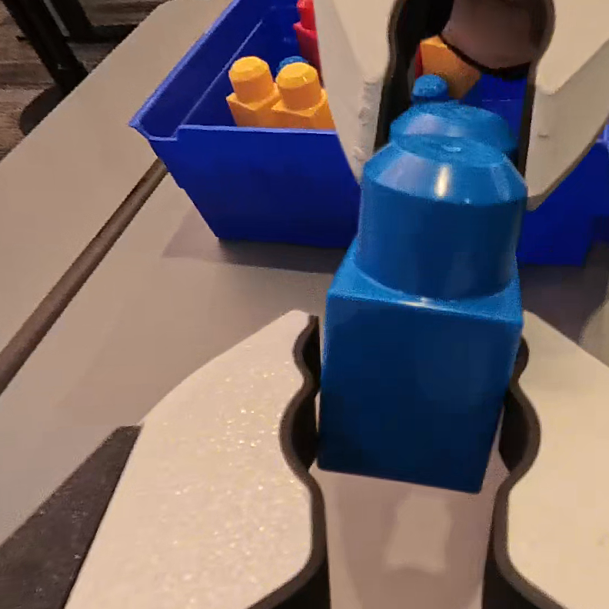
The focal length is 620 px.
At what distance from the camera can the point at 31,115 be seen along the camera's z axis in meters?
2.177

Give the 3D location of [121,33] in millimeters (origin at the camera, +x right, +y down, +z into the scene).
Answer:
(-621, -972, 2548)

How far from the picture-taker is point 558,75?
116 millimetres

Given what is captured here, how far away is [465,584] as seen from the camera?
0.267 meters

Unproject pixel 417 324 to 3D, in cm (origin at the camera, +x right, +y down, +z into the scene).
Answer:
(1.9, 0.4, 9.8)

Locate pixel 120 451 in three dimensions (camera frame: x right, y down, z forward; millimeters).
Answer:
(-25, 22, 92)

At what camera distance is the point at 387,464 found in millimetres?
114

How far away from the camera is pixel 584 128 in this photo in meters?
0.119

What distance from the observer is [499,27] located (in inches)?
7.87

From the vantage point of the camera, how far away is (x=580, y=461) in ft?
0.265

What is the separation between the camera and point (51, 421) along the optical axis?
0.405 meters

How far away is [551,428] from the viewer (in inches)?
3.43
